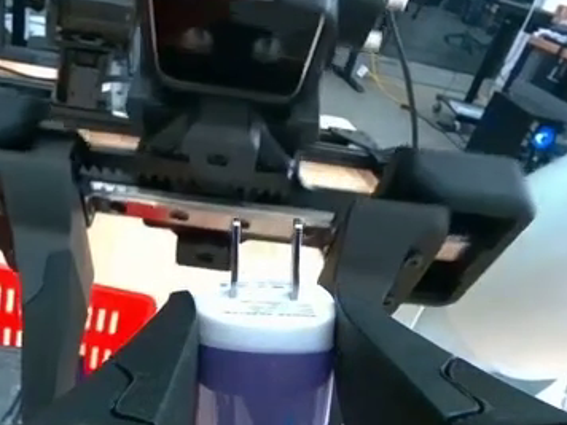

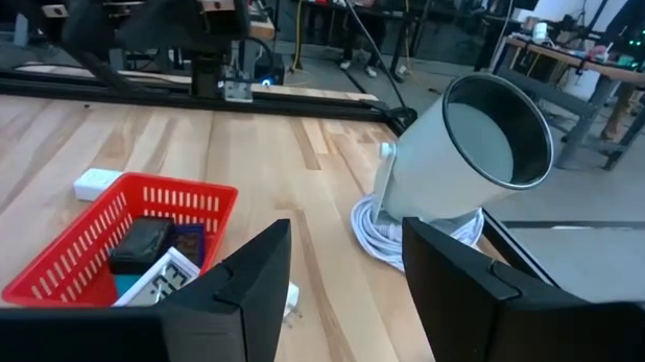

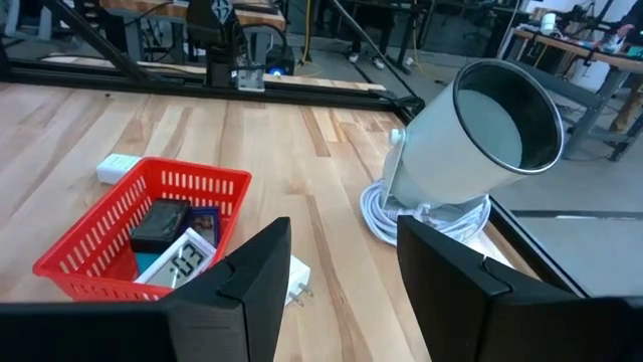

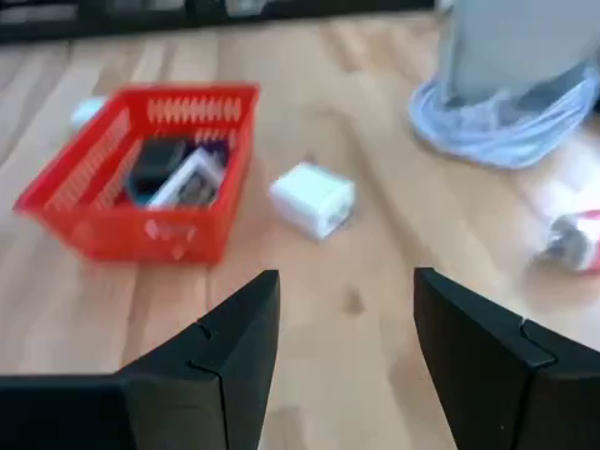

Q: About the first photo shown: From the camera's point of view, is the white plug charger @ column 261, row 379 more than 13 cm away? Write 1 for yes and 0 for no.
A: 0
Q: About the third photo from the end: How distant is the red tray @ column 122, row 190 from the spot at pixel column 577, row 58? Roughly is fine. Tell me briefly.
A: Around 352 cm.
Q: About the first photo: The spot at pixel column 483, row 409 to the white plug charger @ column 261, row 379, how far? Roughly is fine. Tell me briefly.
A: Best guess: 4 cm.
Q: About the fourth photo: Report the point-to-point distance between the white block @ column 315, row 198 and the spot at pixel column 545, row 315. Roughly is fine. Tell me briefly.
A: They're about 15 cm apart.
